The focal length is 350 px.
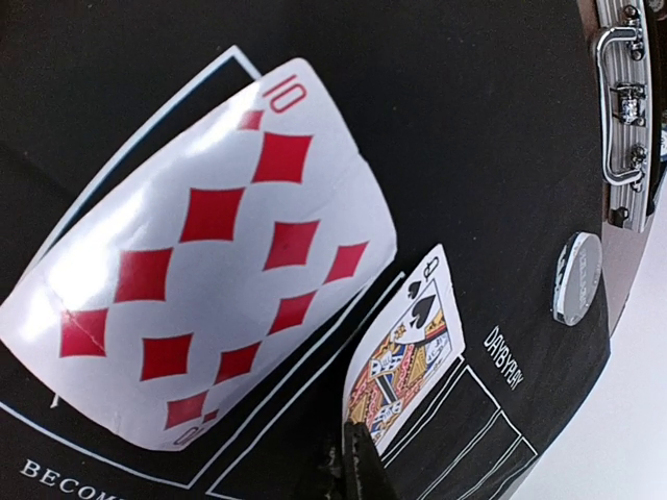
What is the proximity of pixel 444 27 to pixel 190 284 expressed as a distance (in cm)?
9.4

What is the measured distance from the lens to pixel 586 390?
0.917ft

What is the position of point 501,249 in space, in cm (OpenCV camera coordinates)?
(6.6, 0.1, 13.2)

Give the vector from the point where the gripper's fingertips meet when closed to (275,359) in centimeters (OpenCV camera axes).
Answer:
(-1.7, -2.7, -0.7)

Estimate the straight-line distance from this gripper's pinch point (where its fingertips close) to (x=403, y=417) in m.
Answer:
0.046

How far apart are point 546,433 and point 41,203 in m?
0.373

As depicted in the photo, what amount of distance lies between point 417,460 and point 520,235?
0.393 feet

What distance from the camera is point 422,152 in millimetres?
94

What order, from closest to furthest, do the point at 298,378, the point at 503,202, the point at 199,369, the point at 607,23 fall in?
the point at 199,369 < the point at 298,378 < the point at 503,202 < the point at 607,23

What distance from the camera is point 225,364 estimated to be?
0.243 feet

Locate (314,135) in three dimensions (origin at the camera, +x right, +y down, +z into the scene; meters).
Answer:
(-0.005, -0.023, 0.071)

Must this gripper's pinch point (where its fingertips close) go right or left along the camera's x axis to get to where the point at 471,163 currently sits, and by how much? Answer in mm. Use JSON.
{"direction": "right", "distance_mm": 41}

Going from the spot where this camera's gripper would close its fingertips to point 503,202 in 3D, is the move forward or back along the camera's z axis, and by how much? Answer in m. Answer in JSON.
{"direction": "forward", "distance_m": 0.032}

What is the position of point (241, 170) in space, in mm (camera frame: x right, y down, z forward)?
(-19, -15, 65)

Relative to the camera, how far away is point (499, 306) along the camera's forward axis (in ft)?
0.479

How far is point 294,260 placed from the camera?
0.248 ft

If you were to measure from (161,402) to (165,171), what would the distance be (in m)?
0.050

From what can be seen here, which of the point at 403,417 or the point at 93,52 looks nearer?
the point at 93,52

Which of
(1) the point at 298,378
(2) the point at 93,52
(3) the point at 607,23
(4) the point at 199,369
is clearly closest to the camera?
(2) the point at 93,52

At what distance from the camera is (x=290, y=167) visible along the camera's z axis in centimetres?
7.0

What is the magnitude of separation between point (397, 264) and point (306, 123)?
0.164ft

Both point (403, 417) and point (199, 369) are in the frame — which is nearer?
point (199, 369)

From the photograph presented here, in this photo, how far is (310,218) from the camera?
7.5 centimetres

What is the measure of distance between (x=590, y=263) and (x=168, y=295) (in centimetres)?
22.9

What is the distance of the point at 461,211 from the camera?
11.1 cm

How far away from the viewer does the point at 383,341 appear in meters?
0.105
